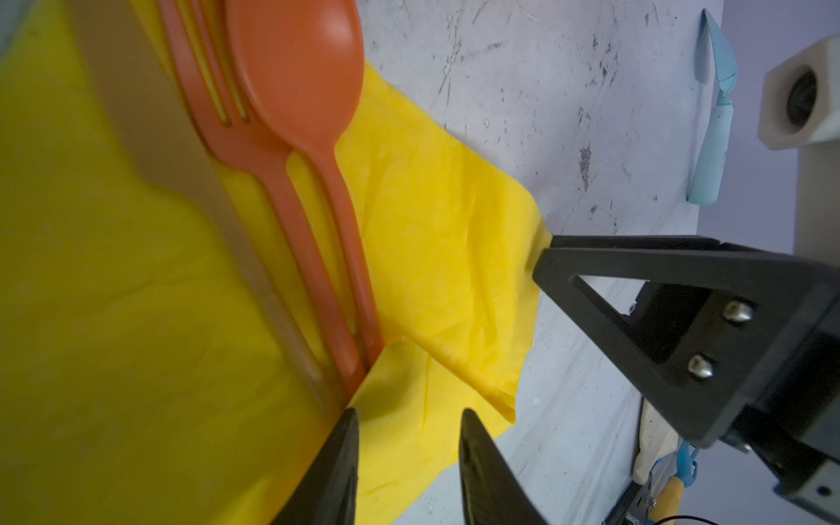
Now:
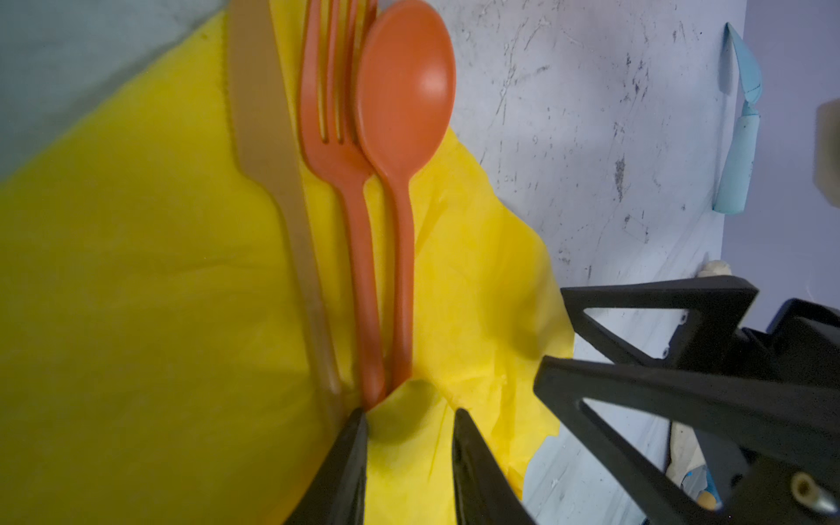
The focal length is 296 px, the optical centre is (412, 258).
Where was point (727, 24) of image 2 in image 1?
[704, 10]
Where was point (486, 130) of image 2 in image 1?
[426, 110]
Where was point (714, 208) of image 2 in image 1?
[688, 198]
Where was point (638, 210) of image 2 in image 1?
[606, 200]
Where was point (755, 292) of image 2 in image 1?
moved
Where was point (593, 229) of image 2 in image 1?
[555, 219]
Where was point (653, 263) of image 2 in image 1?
hidden
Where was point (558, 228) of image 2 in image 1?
hidden
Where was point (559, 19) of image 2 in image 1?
out of view
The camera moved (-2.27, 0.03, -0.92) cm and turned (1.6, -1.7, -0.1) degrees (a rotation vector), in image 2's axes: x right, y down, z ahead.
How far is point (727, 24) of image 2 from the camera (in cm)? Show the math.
Same point in image 1: (704, 10)
Lens distortion: small, but non-square pixels can throw off triangulation
Depth: about 33.0 cm
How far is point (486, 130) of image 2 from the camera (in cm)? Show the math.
Same point in image 1: (426, 110)
Lens distortion: small, but non-square pixels can throw off triangulation
Depth: about 12.7 cm
